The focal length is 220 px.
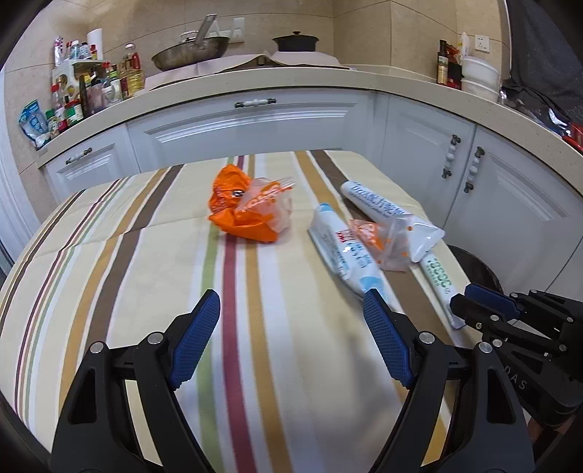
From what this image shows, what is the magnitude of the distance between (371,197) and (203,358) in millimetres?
218

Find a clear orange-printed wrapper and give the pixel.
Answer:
[383,240]

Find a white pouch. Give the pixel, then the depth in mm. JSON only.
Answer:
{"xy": [383, 211], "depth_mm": 217}

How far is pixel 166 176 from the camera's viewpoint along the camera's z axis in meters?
0.368

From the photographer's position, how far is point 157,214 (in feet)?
0.887

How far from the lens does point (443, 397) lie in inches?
3.83

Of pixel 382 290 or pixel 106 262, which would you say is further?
pixel 106 262

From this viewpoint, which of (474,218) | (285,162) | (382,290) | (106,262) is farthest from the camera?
(474,218)

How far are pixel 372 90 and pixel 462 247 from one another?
0.570 meters

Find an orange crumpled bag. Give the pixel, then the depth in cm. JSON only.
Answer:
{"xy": [244, 215], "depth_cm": 19.7}

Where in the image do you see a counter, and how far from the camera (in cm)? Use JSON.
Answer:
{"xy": [292, 76], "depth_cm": 52.1}

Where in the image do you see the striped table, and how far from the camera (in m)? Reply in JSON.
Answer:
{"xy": [146, 255], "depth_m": 0.210}

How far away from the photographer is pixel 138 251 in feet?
0.701

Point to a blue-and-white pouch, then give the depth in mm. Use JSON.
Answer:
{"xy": [343, 251], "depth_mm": 174}

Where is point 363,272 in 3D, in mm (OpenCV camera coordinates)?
(50, 27, 153)

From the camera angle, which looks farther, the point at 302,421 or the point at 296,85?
the point at 296,85

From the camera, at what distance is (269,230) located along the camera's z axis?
0.207 metres

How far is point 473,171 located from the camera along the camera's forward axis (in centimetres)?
36.3

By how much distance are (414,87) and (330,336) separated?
0.633 meters

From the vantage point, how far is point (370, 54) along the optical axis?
687 millimetres

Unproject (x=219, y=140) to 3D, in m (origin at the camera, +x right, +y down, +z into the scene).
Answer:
(-0.215, -0.276, 0.595)

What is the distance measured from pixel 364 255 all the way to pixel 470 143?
0.466m

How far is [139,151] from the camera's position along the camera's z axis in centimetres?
52.9
